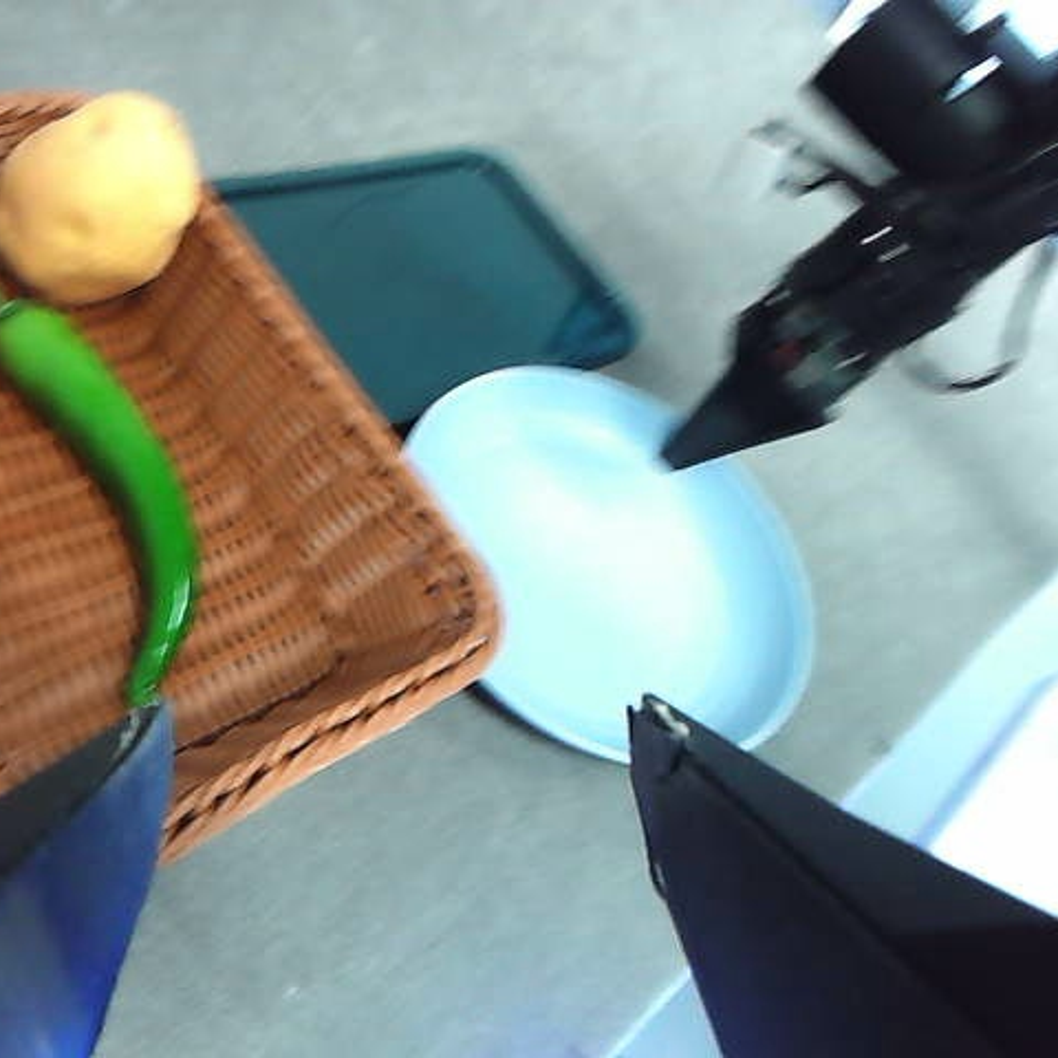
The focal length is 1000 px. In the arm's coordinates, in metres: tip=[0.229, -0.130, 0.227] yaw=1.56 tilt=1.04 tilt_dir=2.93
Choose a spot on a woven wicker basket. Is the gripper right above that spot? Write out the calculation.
Woven wicker basket: at (347, 554)
Spot straight below the gripper: (166, 1047)
Error right in the image ≈ 0.038 m
Error up in the image ≈ 0.163 m
Image right, in the arm's axes = (cos(yaw), sin(yaw)) = (cos(1.56), sin(1.56)) = (0.011, 1.000)
Image up, in the arm's axes = (-sin(yaw), cos(yaw)) = (-1.000, 0.011)
Move = error right × image right + error up × image up = 0.038 × (0.011, 1.000) + 0.163 × (-1.000, 0.011) = (-0.163, 0.040) m
New position = tip + move = (0.229, -0.130) + (-0.163, 0.040) = (0.066, -0.090) m
Distance to move = √((-0.163)² + 0.040²) = 0.168 m
Lined up (within 0.02 m)? 0.168 ≥ 0.02, so no
